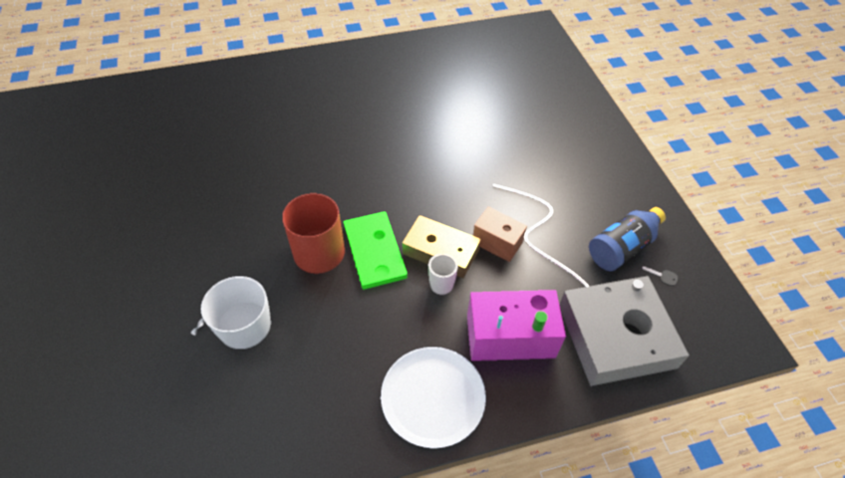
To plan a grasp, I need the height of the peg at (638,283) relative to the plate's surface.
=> around 0.011 m
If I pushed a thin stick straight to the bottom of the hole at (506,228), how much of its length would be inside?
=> around 0.008 m
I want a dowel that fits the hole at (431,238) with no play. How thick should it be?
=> around 0.020 m
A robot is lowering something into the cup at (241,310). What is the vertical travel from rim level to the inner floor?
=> around 0.067 m
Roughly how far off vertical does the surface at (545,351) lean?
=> around 0°
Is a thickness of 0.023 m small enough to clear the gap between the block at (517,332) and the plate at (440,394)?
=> nope
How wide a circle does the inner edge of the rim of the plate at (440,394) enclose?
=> around 0.154 m
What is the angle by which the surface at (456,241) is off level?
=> around 0°
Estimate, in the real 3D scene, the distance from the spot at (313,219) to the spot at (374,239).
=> around 0.114 m
